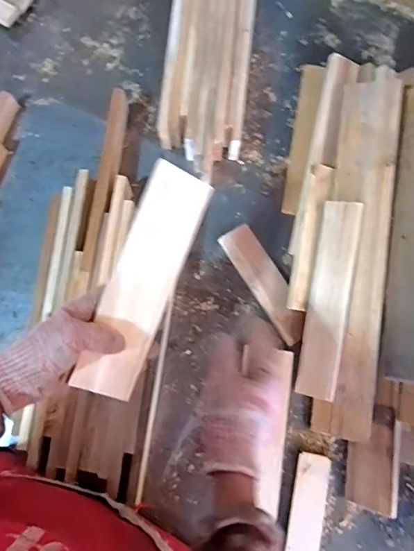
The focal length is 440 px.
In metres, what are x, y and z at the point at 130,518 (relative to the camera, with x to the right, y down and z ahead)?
(-0.088, 0.281, 0.509)

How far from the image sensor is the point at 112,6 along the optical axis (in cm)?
75.8

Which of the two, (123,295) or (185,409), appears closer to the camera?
(123,295)

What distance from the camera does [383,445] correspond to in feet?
1.963

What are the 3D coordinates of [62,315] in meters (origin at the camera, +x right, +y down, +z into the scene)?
(-0.142, 0.039, 0.432)

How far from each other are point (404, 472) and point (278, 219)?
418mm

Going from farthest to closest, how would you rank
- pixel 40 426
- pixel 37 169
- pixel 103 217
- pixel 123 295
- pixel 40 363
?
pixel 37 169, pixel 103 217, pixel 40 426, pixel 123 295, pixel 40 363

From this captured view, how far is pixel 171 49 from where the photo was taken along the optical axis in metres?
0.672

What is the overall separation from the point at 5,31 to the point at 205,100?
385mm

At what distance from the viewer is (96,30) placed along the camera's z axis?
0.752 m

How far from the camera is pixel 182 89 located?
66.1 cm

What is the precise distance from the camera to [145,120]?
72.8cm

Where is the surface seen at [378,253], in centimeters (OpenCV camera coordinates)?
(24.0, -3.1, 61.8)

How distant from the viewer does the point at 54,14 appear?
76.3cm

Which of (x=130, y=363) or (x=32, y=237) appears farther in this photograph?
(x=32, y=237)

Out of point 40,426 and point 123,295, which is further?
point 40,426

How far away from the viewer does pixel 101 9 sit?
75.7 cm

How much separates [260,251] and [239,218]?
0.234ft

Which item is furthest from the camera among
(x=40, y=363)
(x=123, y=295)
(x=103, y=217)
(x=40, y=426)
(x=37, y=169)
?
(x=37, y=169)

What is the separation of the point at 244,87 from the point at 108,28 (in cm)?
27.3

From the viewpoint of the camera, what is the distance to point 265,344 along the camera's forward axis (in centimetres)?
51.4

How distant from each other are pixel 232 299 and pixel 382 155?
0.993 feet

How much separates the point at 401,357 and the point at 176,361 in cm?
31.3
